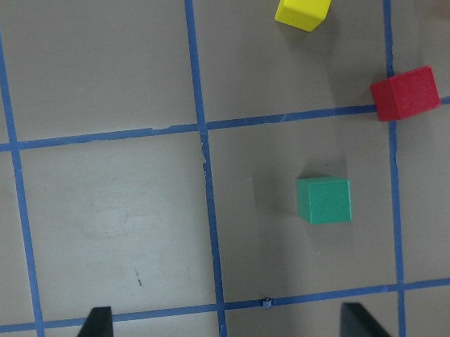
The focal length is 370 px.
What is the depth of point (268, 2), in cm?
46.0
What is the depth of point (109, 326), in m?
0.140
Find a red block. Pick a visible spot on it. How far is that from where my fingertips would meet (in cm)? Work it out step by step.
Where the fingertips would meet: pixel (223, 313), depth ≈ 16.0 cm
Red block: pixel (406, 95), depth ≈ 42.5 cm
Ahead = object depth − fingertip depth = 42.5 − 16.0 = 26.5 cm
Right of the fingertips ≈ 22.9 cm
Down from the fingertips ≈ -15.3 cm
Total distance = √(ahead² + right² + down²) = √(26.5² + 22.9² + (-15.3)²) = 38.2 cm
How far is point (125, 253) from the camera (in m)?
0.486
